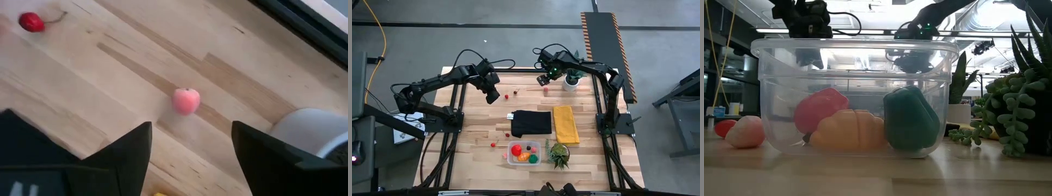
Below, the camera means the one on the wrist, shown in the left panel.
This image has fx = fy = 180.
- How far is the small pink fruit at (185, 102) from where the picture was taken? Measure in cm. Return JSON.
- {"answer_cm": 19.7}
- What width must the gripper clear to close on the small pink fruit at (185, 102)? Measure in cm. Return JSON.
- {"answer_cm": 3.2}
